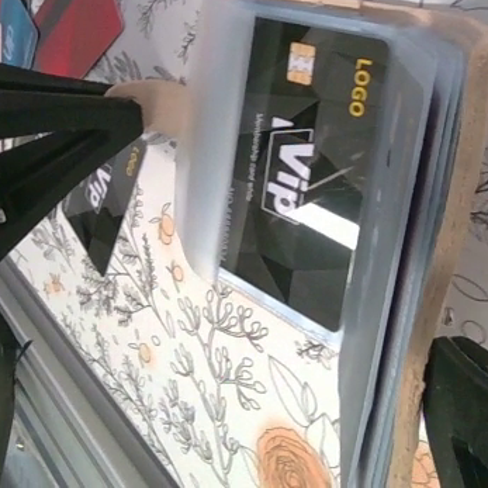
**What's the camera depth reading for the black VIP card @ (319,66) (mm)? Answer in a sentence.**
From the viewpoint of this photo, the black VIP card @ (319,66) is 165 mm away.

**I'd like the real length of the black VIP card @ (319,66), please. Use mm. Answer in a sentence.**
Based on the photo, the length of the black VIP card @ (319,66) is estimated at 85 mm.

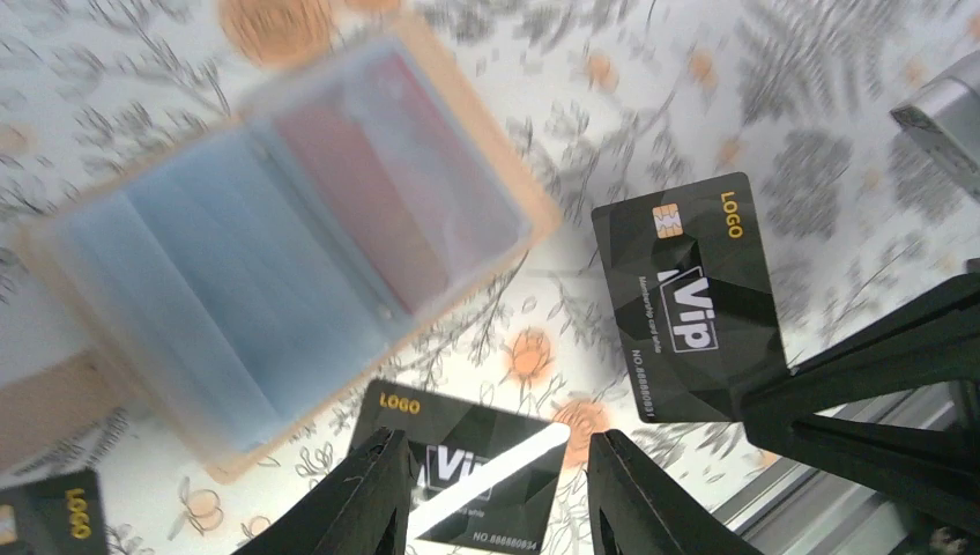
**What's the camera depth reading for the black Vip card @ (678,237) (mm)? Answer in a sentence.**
From the viewpoint of this photo, the black Vip card @ (678,237) is 174 mm away.

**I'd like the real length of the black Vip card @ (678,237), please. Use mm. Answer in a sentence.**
Based on the photo, the length of the black Vip card @ (678,237) is estimated at 83 mm.

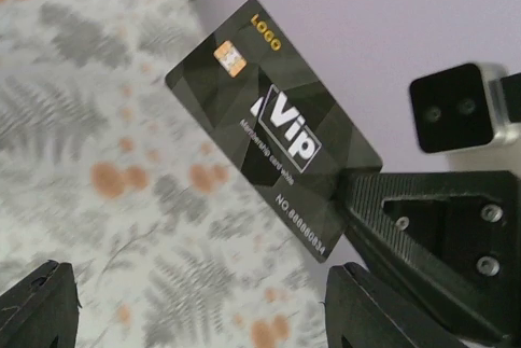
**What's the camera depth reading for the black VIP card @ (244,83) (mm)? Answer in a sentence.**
From the viewpoint of this photo, the black VIP card @ (244,83) is 163 mm away.

